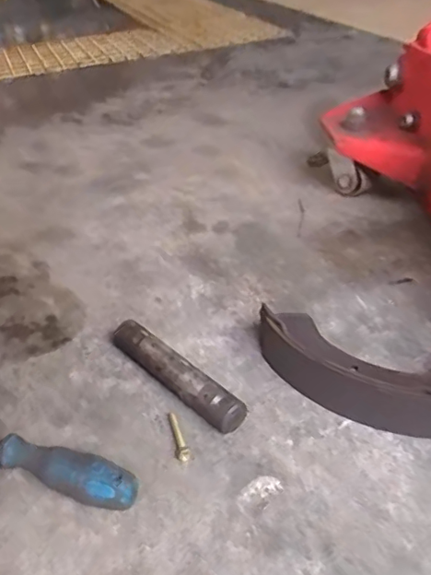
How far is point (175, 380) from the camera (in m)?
0.41
